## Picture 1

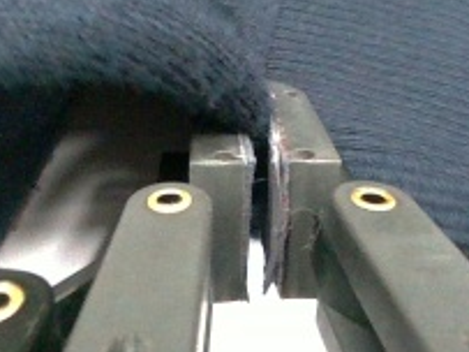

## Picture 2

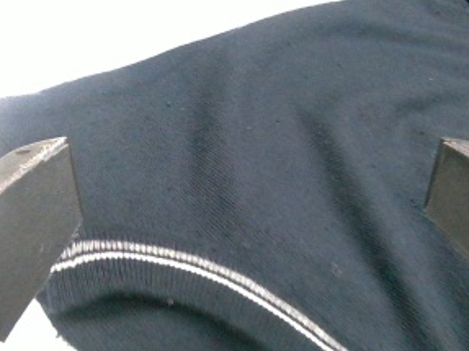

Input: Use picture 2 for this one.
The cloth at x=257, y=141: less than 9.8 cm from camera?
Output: No.
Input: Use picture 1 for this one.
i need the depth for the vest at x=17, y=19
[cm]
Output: 9.1 cm.
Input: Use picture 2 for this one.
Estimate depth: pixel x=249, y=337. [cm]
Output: 14.5 cm.
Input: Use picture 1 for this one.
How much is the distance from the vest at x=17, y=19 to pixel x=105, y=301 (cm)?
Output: 6.0 cm.
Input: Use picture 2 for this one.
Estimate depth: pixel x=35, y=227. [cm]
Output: 7.2 cm.
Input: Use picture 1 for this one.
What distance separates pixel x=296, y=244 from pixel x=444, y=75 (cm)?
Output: 8.7 cm.
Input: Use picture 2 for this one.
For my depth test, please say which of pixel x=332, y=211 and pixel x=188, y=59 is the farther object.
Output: Pixel x=188, y=59.
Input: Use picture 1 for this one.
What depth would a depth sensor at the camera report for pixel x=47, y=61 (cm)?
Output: 9.1 cm.
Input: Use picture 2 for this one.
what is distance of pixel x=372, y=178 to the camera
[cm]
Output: 22.4 cm.
